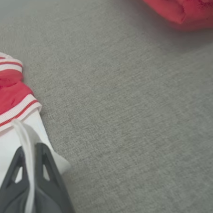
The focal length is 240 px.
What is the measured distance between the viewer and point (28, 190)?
0.071 meters

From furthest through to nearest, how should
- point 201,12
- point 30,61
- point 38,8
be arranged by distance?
point 38,8
point 30,61
point 201,12

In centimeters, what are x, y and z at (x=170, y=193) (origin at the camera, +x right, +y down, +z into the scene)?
(3.0, 4.2, 12.8)

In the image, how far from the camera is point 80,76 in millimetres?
187

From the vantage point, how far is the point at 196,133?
0.146 meters

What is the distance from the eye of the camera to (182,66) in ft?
0.584

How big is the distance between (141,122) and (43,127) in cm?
6.1

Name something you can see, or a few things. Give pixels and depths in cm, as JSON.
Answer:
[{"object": "worktop", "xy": [201, 131], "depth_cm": 14.7}]

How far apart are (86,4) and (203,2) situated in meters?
0.134

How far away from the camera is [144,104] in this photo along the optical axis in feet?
0.532

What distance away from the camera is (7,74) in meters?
0.178

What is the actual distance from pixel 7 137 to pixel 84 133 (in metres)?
0.049

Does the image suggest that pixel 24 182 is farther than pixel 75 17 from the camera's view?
No

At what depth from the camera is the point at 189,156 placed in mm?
139

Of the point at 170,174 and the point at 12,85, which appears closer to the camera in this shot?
the point at 170,174

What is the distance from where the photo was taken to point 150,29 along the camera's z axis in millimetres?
209

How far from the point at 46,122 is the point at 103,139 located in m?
0.041

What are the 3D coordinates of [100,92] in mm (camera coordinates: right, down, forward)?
(-5, -10, 173)
